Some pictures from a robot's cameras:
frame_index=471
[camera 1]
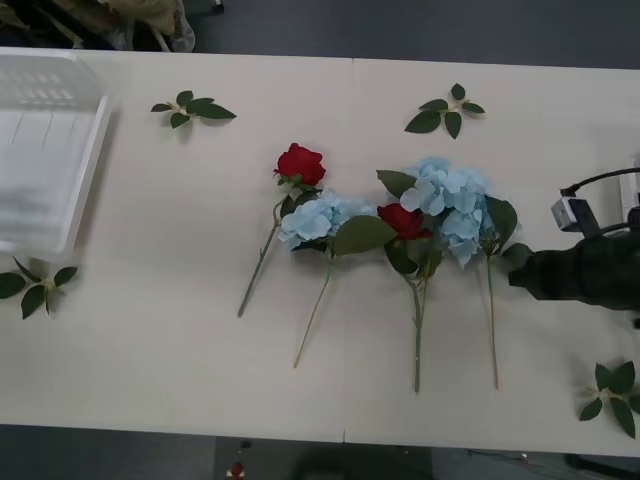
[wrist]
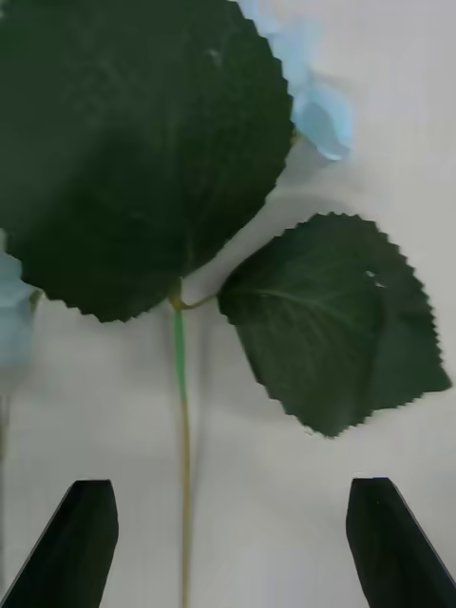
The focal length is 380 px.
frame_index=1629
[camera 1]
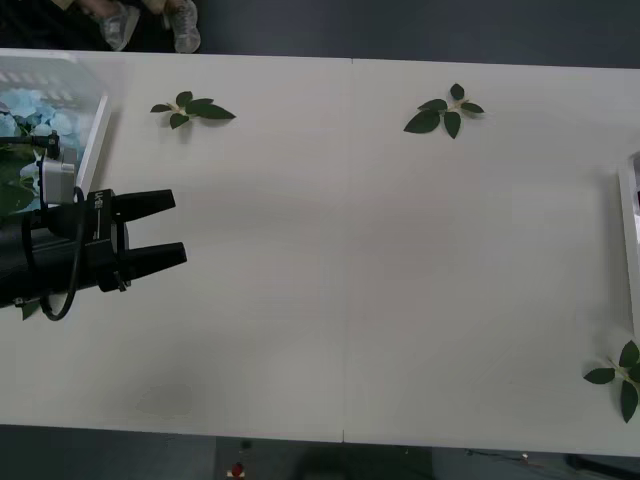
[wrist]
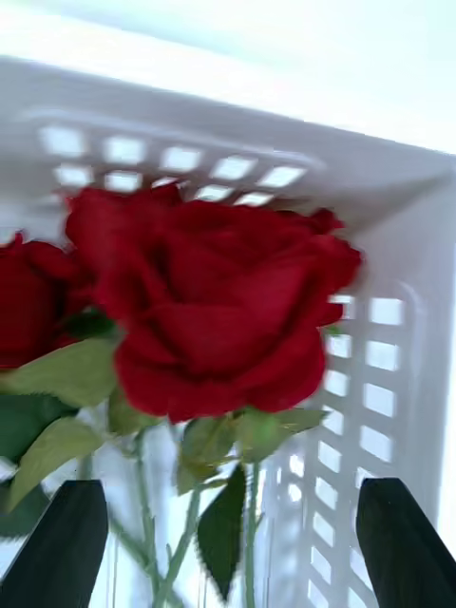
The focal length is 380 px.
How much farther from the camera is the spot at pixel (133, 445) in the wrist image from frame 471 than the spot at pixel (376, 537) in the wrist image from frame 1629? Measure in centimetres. 10.4cm
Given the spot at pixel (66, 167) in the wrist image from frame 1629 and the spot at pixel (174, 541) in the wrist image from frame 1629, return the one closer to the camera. the spot at pixel (66, 167) in the wrist image from frame 1629
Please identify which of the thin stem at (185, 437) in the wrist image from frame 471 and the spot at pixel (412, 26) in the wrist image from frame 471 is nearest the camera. the spot at pixel (412, 26) in the wrist image from frame 471
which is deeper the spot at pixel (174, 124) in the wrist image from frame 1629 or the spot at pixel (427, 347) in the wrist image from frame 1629 the spot at pixel (427, 347) in the wrist image from frame 1629
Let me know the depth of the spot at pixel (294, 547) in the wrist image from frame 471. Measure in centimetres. approx. 19.1cm
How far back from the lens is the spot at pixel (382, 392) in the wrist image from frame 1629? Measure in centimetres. approx. 20.9cm
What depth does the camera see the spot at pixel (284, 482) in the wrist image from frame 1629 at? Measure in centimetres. approx. 26.5cm
